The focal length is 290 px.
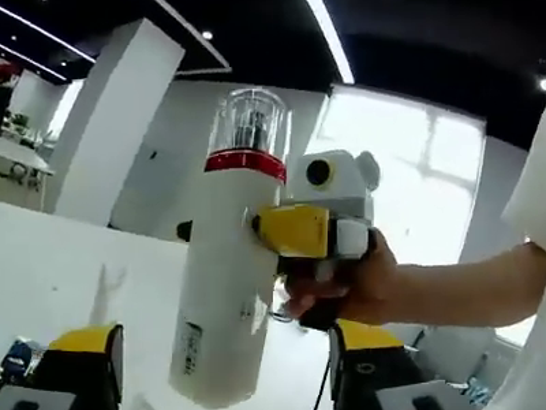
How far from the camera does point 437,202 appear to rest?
7.626 ft

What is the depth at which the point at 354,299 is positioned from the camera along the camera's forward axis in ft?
0.770

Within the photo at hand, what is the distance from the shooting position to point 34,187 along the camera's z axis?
3217 mm

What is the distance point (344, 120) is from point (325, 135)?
0.258 metres

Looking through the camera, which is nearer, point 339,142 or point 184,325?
point 184,325

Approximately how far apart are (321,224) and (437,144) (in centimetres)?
283.4

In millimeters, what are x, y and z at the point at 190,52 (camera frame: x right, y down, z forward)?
(-1002, -1971, 3241)

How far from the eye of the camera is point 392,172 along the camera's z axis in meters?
2.532

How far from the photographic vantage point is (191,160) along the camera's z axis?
133.00 inches

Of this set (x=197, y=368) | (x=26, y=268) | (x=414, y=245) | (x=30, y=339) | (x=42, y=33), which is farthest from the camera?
(x=42, y=33)

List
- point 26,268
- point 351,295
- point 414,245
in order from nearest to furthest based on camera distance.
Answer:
point 351,295
point 26,268
point 414,245

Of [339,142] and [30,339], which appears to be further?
[339,142]

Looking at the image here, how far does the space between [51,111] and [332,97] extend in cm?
519.9

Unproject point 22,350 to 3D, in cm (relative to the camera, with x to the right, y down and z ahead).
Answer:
(-35.8, 22.9, 26.5)

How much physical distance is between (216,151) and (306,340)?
944 millimetres

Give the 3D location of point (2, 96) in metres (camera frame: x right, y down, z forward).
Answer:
(-3.553, -1.469, 2.358)

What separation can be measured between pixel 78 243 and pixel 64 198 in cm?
198.6

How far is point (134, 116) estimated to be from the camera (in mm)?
2667

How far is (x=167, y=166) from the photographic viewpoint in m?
3.485

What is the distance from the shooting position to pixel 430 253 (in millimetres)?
2256

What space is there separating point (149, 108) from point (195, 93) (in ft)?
3.360

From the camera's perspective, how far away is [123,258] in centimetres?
91.5

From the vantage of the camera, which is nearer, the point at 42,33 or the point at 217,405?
the point at 217,405
